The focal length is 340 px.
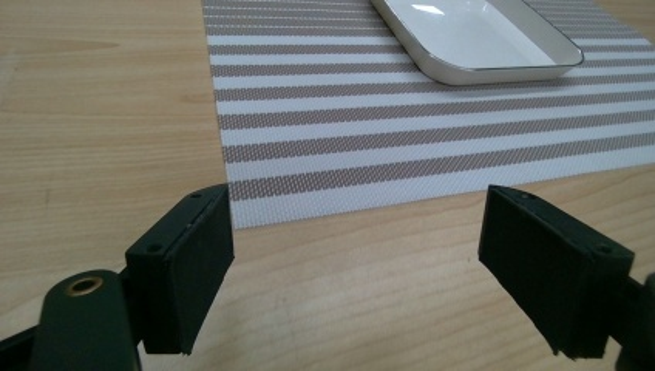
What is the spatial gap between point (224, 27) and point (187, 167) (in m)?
0.126

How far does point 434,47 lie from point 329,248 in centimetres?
20.2

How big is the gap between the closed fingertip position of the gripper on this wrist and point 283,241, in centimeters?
4.9

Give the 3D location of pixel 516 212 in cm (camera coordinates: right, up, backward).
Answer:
(4.7, -0.7, -8.4)

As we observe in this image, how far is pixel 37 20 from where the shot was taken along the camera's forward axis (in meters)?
0.205

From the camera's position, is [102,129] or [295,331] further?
[102,129]

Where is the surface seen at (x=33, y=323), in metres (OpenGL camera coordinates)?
(-0.101, -0.047, -0.115)

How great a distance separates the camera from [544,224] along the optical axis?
2.94 inches

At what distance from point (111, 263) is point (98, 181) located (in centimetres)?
4.2

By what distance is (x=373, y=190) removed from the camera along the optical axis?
17.4cm

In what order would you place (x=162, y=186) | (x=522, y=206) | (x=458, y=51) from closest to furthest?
(x=522, y=206), (x=162, y=186), (x=458, y=51)

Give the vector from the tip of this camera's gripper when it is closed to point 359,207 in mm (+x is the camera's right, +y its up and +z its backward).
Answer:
(6, -3, -53)

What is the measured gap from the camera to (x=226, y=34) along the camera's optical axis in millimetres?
231

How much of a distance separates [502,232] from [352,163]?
0.102 metres

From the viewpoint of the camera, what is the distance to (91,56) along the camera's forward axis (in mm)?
195

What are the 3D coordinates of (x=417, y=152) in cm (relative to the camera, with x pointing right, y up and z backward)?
(5.3, 2.0, -19.6)

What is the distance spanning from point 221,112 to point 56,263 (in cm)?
10.3

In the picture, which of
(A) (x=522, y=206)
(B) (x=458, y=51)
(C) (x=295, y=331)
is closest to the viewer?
(A) (x=522, y=206)

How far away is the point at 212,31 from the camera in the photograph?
0.229 metres

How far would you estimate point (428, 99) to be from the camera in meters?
0.228

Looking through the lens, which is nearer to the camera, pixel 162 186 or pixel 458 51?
pixel 162 186

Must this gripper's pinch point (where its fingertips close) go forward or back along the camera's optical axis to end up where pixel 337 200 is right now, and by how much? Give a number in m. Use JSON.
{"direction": "forward", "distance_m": 0.053}

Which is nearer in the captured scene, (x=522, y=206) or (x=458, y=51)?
(x=522, y=206)

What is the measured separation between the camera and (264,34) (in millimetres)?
238

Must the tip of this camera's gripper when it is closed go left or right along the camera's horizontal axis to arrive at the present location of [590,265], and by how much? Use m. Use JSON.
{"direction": "right", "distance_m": 0.041}

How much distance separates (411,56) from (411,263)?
165 millimetres

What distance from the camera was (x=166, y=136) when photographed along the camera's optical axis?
0.171m
